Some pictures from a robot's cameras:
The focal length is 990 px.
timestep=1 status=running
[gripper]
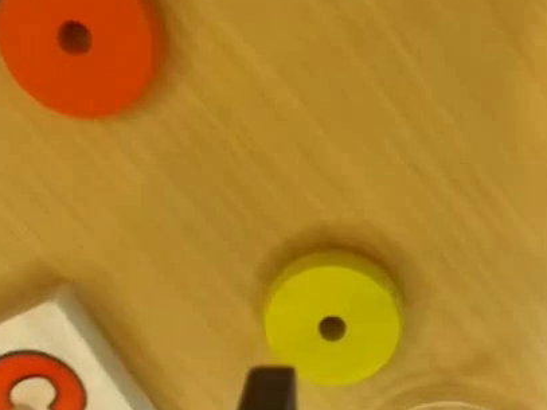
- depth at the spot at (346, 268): 25cm
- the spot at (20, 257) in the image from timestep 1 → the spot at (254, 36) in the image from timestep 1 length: 9cm
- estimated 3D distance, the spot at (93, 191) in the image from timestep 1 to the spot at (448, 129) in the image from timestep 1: 9cm
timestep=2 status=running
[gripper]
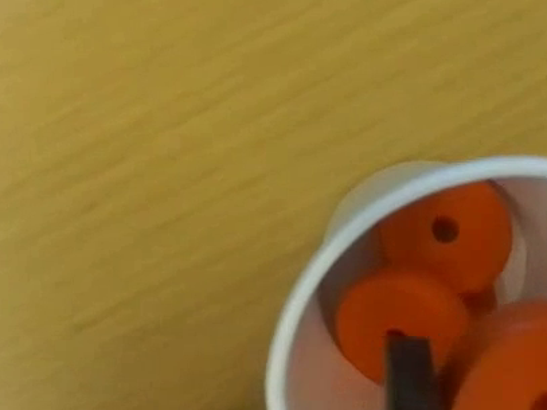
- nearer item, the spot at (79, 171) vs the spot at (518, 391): the spot at (518, 391)
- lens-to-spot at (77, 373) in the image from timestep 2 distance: 29cm
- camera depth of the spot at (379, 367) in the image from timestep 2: 26cm
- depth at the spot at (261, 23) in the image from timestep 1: 24cm
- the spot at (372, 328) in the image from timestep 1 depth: 25cm
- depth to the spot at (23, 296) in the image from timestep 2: 29cm
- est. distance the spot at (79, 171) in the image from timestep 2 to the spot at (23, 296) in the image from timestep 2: 4cm
